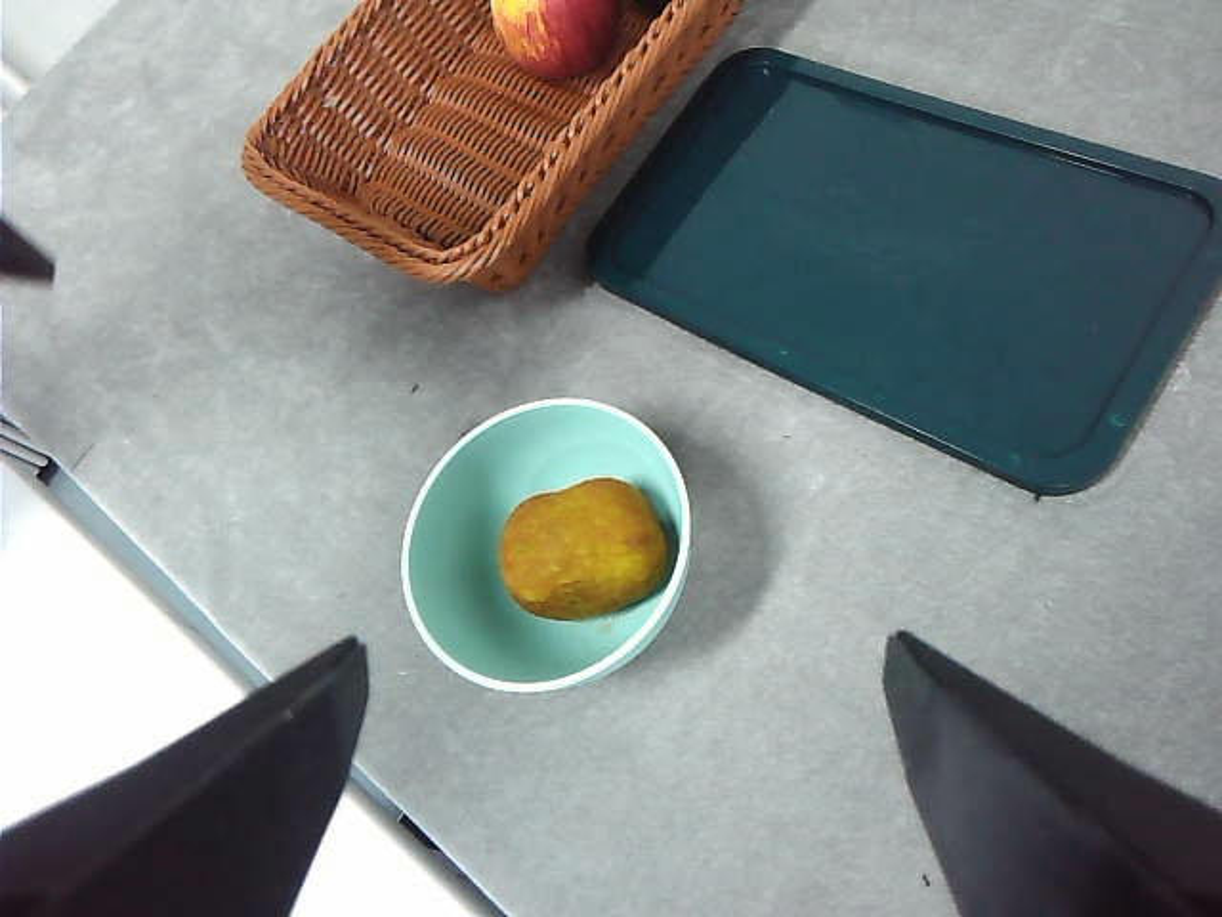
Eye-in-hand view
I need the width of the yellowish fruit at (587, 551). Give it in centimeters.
The true width of the yellowish fruit at (587, 551) is 6.8cm.
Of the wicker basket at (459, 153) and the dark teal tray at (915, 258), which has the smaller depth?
Comparing how far the wicker basket at (459, 153) and the dark teal tray at (915, 258) are from the camera, the nearer is the dark teal tray.
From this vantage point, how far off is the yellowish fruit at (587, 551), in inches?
The z-distance from the camera to the yellowish fruit at (587, 551) is 13.4in.
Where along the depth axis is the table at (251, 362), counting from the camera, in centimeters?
Along the camera's viewing axis, the table at (251, 362) is 49.3cm out.
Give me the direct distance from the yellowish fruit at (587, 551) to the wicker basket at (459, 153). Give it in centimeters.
Measured point to point, the yellowish fruit at (587, 551) and the wicker basket at (459, 153) are 27.7cm apart.
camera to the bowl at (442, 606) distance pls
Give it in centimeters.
Measured from the camera, the bowl at (442, 606) is 36.7cm away.
